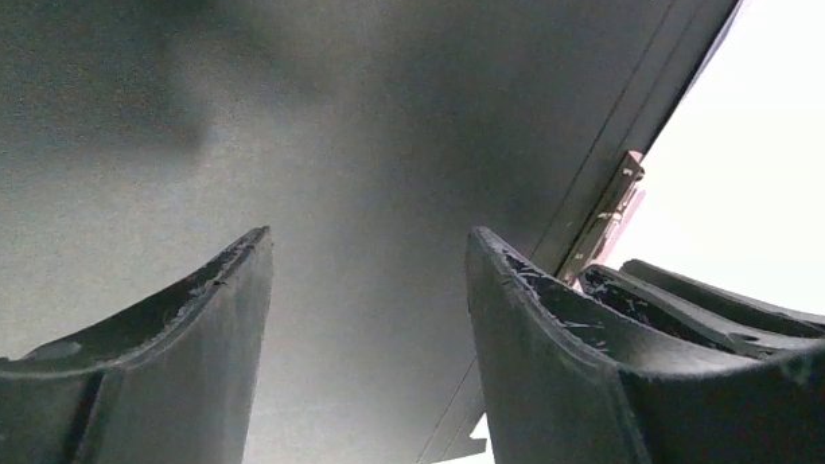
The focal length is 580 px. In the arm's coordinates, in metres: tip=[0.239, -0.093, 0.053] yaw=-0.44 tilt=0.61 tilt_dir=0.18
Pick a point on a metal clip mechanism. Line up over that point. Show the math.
Metal clip mechanism: pixel (619, 198)
Spot straight below the gripper: (298, 168)
Error right in the image ≈ 0.162 m
Error up in the image ≈ -0.062 m
Image right, in the arm's axes = (cos(yaw), sin(yaw)) = (cos(-0.44), sin(-0.44)) = (0.905, -0.426)
Image up, in the arm's axes = (-sin(yaw), cos(yaw)) = (0.426, 0.905)
Move = error right × image right + error up × image up = 0.162 × (0.905, -0.426) + (-0.062) × (0.426, 0.905) = (0.120, -0.125) m
New position = tip + move = (0.239, -0.093) + (0.120, -0.125) = (0.359, -0.218) m
Length of the move = √(0.120² + (-0.125)²) = 0.173 m
Already lined up (within 0.02 m)? 0.173 ≥ 0.02, so no
